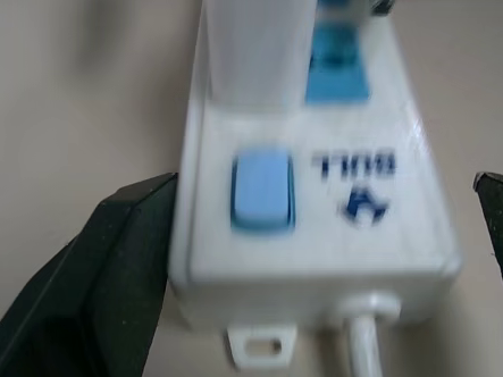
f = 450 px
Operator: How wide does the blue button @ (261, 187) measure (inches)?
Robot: Just about 0.5 inches.
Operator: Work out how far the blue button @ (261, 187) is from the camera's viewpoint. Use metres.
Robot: Maybe 0.094 metres.
